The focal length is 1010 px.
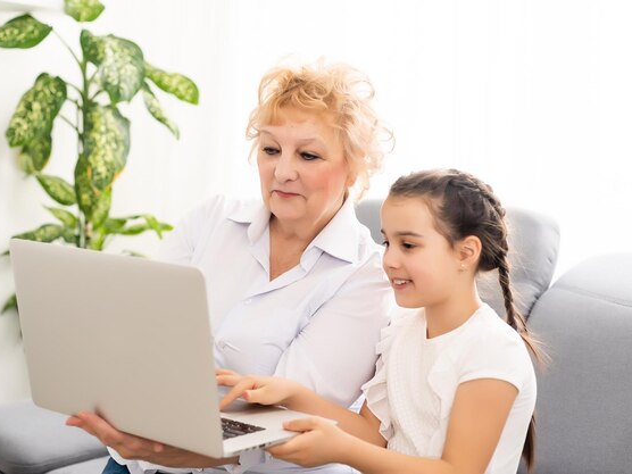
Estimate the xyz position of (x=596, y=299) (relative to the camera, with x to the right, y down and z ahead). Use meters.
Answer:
(0.59, 0.13, 2.14)

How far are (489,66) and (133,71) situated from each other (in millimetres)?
1054

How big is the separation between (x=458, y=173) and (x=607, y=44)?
1.27 meters

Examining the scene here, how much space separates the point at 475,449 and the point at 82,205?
1989 mm

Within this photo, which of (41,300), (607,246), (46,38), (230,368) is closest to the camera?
(41,300)

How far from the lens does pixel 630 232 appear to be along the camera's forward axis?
2.69m

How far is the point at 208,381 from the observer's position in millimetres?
1273

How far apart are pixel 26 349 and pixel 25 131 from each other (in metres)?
1.65

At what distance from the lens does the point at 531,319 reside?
2205 mm

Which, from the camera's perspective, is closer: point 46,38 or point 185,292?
point 185,292

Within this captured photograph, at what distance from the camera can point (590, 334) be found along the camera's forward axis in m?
2.06

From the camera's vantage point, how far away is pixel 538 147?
9.32 ft

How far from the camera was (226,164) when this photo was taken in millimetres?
3706

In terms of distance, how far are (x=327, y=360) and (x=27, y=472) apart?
29.8 inches

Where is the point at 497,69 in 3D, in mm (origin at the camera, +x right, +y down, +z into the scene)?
(524, -483, 2921)

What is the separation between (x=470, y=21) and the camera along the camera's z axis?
9.75ft

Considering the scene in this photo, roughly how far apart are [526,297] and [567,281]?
0.37ft

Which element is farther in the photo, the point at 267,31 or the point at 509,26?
the point at 267,31

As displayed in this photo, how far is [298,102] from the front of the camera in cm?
178

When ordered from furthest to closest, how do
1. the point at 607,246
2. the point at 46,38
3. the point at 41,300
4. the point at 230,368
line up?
1. the point at 46,38
2. the point at 607,246
3. the point at 230,368
4. the point at 41,300

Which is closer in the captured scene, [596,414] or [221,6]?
[596,414]

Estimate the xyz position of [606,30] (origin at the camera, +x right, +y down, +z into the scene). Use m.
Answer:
(0.77, -0.55, 2.69)

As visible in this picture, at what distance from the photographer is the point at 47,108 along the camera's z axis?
122 inches
